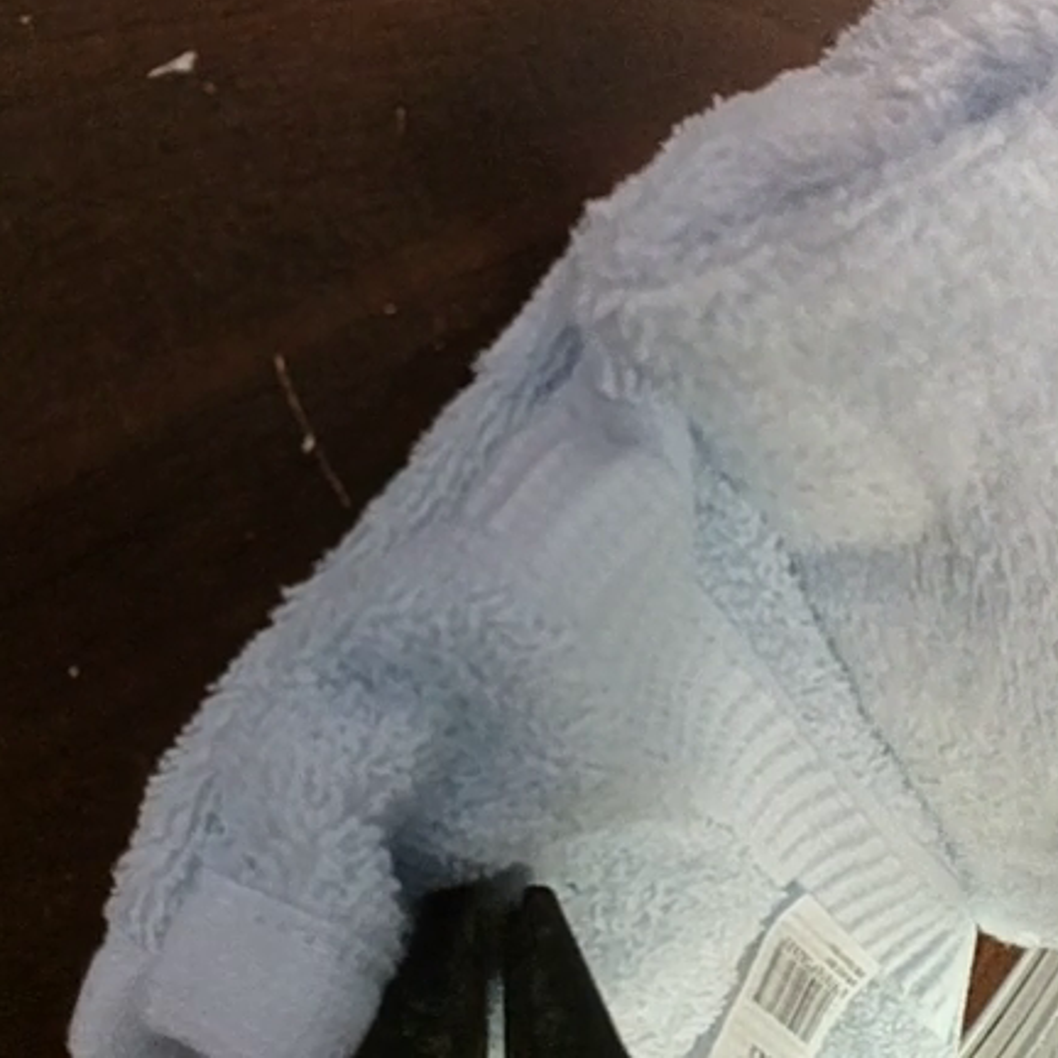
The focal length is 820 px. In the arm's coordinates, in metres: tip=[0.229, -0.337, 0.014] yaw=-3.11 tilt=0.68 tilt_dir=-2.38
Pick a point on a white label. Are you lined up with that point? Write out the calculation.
White label: pixel (806, 971)
Where the gripper would land, going straight down: (470, 900)
Gap right in the picture ≈ 0.058 m
Gap up in the picture ≈ -0.028 m
Picture right, in the arm's axes = (cos(yaw), sin(yaw)) = (cos(-3.11), sin(-3.11)) = (-1.000, -0.032)
Picture up, in the arm's axes = (-sin(yaw), cos(yaw)) = (0.032, -1.000)
Move = gap right · picture right + gap up · picture up = 0.058 · (-1.000, -0.032) + (-0.028) · (0.032, -1.000) = (-0.059, 0.026) m
New position = tip + move = (0.229, -0.337) + (-0.059, 0.026) = (0.170, -0.311) m
Length of the move = √((-0.059)² + 0.026²) = 0.064 m
Lined up (within 0.02 m)? 0.064 ≥ 0.02, so no
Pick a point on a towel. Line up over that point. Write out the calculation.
Towel: pixel (806, 566)
Where the gripper would land, going straight down: (470, 900)
Gap right in the picture ≈ 0.037 m
Gap up in the picture ≈ 0.044 m
Picture right, in the arm's axes = (cos(yaw), sin(yaw)) = (cos(-3.11), sin(-3.11)) = (-1.000, -0.032)
Picture up, in the arm's axes = (-sin(yaw), cos(yaw)) = (0.032, -1.000)
Move = gap right · picture right + gap up · picture up = 0.037 · (-1.000, -0.032) + 0.044 · (0.032, -1.000) = (-0.036, -0.045) m
New position = tip + move = (0.229, -0.337) + (-0.036, -0.045) = (0.193, -0.382) m
Length of the move = √((-0.036)² + (-0.045)²) = 0.058 m
Lined up already (within 0.02 m)? 0.058 ≥ 0.02, so no
